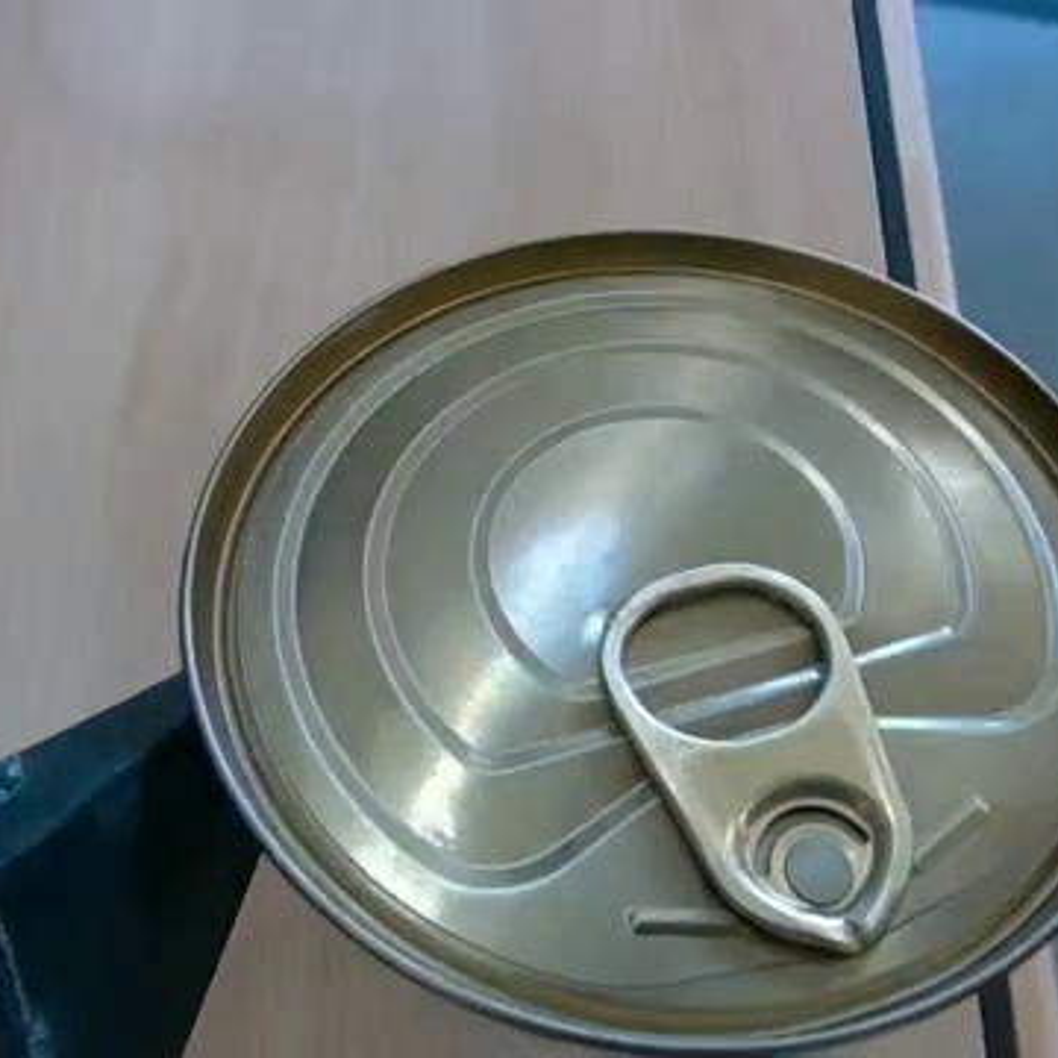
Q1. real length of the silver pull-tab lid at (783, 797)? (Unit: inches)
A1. 1.3 inches

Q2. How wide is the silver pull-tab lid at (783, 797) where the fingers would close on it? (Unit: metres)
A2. 0.019 metres

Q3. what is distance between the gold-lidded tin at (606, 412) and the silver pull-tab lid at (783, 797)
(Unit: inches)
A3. 1.5 inches

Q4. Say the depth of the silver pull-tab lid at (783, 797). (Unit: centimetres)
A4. 7.7 centimetres

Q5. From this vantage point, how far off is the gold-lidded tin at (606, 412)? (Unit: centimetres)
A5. 9.2 centimetres

